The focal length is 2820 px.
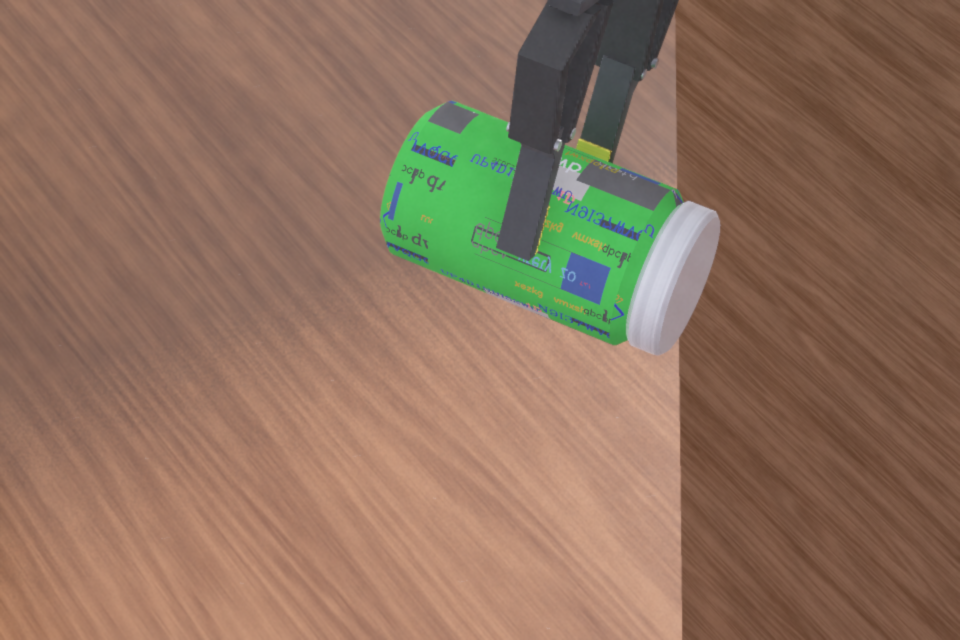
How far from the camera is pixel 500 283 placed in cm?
114.4

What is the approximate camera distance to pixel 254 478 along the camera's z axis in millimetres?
2403

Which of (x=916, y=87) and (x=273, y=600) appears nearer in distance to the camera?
(x=916, y=87)

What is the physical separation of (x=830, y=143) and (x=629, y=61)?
20.8cm

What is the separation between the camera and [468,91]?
283.1cm

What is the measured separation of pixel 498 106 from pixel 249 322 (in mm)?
396

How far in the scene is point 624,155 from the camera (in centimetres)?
273.4

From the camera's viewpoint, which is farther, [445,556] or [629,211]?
[445,556]

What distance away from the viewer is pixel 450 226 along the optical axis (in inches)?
44.81

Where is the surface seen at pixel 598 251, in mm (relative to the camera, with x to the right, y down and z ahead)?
(47, -27, 1119)

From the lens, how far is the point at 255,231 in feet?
8.76

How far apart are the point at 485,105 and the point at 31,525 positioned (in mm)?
699

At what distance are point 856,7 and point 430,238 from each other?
0.25 m

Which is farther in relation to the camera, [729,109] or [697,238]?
[729,109]

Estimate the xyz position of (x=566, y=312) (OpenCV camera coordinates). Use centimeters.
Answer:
(3.5, -0.3, 113.7)

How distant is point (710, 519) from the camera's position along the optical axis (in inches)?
63.60

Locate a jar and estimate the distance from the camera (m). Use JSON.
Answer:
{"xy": [591, 240], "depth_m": 1.120}

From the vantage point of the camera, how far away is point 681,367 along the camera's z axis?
157.5cm
